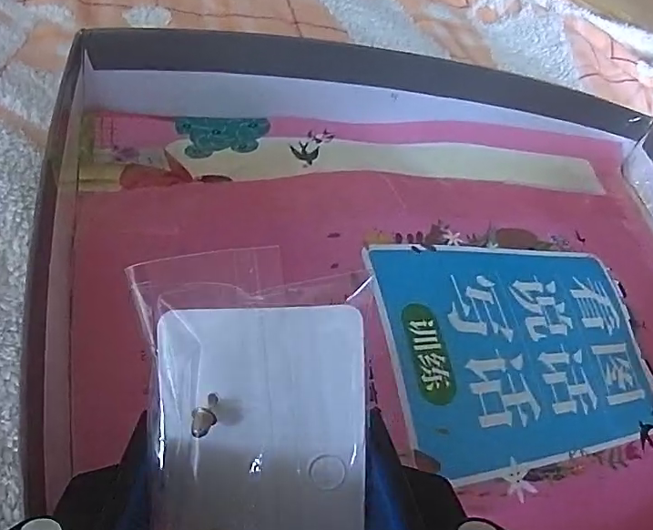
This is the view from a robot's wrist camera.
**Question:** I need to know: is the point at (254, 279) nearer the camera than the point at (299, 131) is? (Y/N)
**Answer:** Y.

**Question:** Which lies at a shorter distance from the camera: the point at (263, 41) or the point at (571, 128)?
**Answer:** The point at (263, 41).

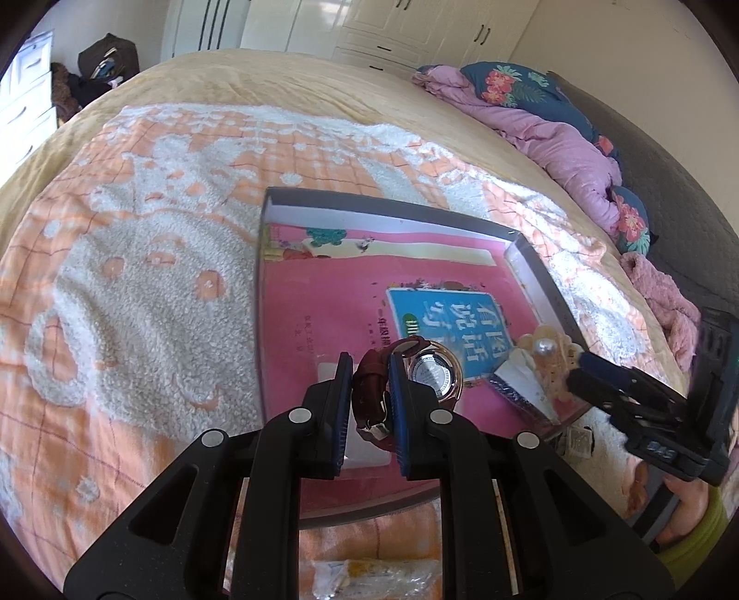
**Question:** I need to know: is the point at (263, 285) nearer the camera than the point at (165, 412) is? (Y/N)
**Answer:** N.

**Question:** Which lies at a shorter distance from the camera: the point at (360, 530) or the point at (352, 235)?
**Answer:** The point at (360, 530).

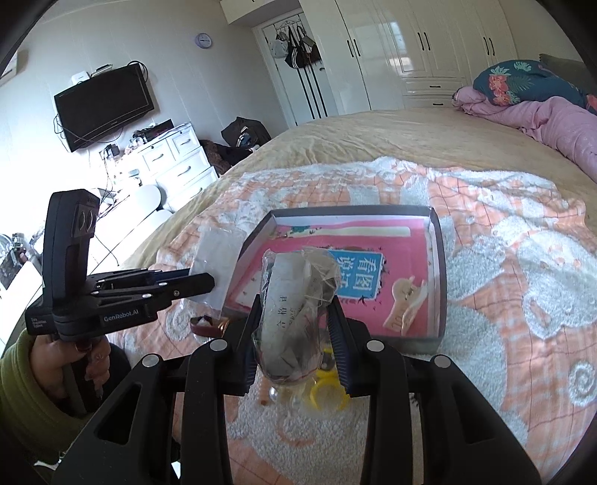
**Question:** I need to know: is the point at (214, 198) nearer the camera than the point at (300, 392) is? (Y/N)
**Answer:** N.

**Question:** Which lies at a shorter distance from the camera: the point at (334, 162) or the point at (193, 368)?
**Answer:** The point at (193, 368).

